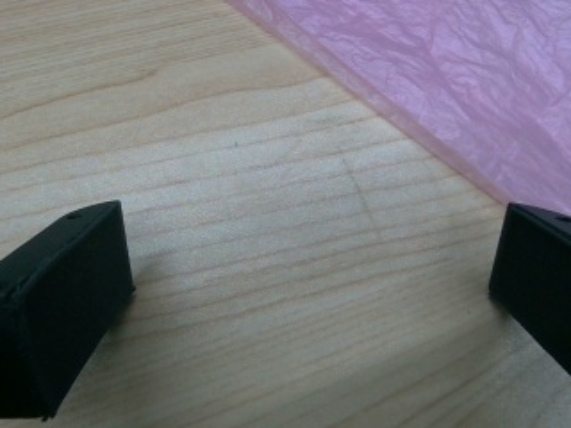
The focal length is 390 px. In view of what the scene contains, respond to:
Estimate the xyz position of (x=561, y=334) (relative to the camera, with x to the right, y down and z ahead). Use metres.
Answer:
(0.050, 0.022, 0.071)

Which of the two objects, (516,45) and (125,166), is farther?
(516,45)

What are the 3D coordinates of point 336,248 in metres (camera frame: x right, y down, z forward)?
(0.013, 0.009, 0.100)

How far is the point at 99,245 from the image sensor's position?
7.5 centimetres

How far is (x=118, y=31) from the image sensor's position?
13.2 cm

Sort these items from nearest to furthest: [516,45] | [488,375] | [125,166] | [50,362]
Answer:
[50,362] → [488,375] → [125,166] → [516,45]

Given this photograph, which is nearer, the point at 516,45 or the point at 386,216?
the point at 386,216

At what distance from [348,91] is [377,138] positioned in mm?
19

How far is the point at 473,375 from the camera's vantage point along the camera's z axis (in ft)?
0.290

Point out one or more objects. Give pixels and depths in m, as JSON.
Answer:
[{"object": "crinkly bag", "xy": [514, 98], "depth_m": 0.123}]

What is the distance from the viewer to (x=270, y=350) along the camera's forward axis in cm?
9.0

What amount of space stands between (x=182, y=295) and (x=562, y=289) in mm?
79

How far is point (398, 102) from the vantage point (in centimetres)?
12.1

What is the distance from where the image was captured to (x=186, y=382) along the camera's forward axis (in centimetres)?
8.6

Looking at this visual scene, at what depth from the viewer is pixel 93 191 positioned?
106 mm

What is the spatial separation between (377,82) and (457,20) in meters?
0.043

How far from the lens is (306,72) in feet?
0.412

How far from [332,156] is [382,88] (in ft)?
0.101
